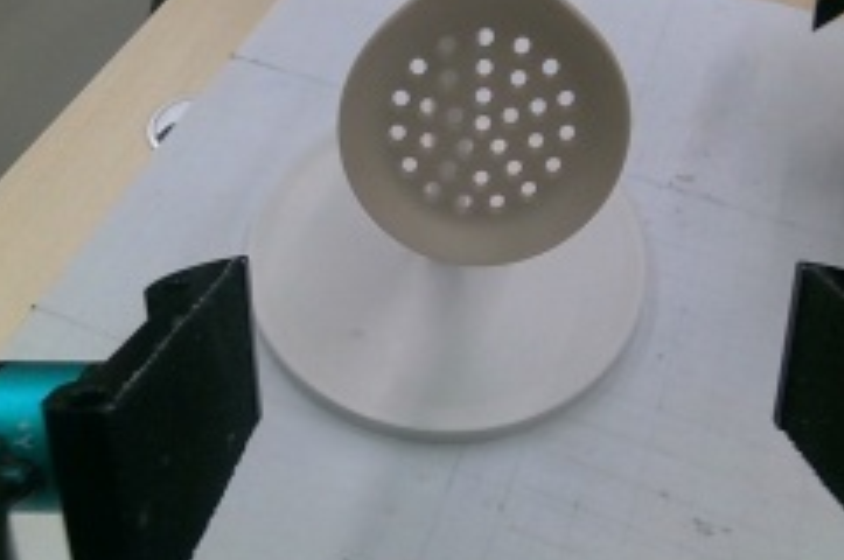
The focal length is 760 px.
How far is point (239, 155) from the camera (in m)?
0.442
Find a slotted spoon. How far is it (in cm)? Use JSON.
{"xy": [485, 131], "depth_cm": 26.9}
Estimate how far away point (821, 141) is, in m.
0.462
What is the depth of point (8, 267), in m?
0.414
